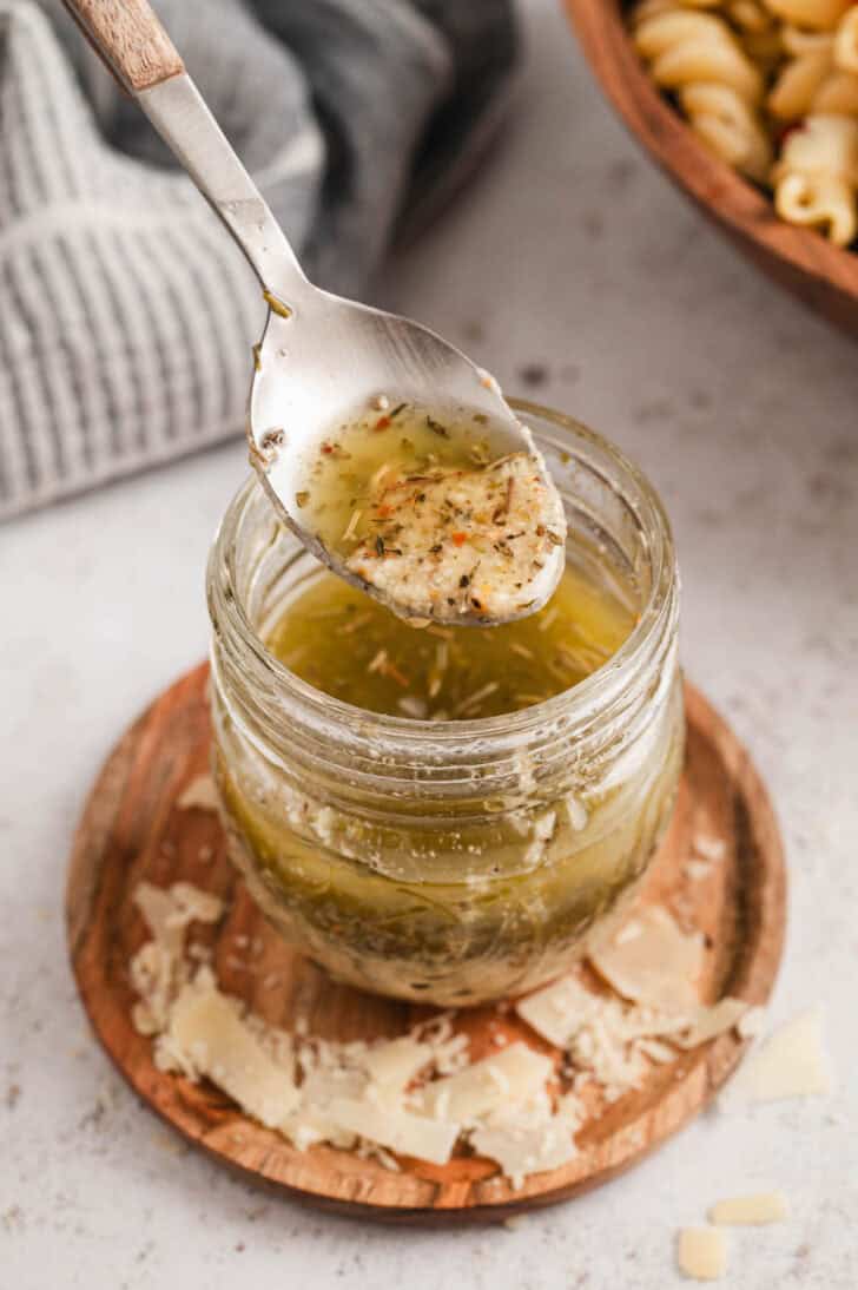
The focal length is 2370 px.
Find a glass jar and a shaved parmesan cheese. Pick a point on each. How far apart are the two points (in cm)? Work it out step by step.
Glass jar: pixel (450, 795), depth: about 41.0 cm
Shaved parmesan cheese: pixel (231, 1055), depth: about 45.5 cm
Difference in the image plane: about 6.7 cm
Depth difference = 45.5 - 41.0 = 4.5 cm
Total distance = sqrt(difference in the image plane^2 + depth difference^2) = sqrt(6.7^2 + 4.5^2) = 8.1 cm
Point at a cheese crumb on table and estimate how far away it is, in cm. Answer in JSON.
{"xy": [750, 1210], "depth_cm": 44.8}
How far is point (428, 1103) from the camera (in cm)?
44.9
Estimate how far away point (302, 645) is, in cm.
46.5
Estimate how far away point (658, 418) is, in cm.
58.8
